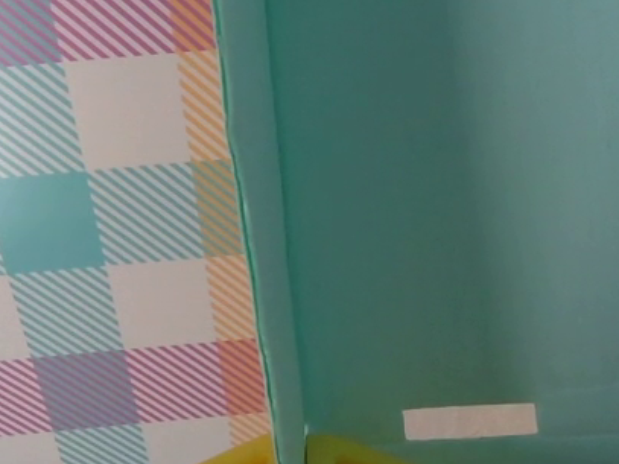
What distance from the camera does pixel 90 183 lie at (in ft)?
1.623

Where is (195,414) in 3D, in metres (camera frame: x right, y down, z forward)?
(-0.114, 0.183, 0.592)

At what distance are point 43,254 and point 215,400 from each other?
0.215 m

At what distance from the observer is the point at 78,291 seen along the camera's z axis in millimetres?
531

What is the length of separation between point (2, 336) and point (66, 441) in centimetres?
13.1

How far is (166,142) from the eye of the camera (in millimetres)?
488

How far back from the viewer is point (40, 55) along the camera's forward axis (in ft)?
1.491

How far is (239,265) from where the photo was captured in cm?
53.4

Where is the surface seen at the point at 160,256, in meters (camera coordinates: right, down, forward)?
(-0.131, 0.022, 0.524)

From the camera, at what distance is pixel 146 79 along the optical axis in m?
0.467

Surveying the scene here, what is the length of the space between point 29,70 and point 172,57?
0.364 ft

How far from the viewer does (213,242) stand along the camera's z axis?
52.4 centimetres

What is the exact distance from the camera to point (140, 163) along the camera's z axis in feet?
1.614

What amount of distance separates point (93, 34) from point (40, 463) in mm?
429

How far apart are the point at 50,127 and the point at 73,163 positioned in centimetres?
3.3

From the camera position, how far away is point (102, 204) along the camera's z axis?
503mm

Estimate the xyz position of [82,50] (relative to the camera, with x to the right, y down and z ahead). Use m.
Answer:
(-0.174, -0.139, 0.456)

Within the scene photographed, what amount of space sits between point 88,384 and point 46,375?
0.040 metres
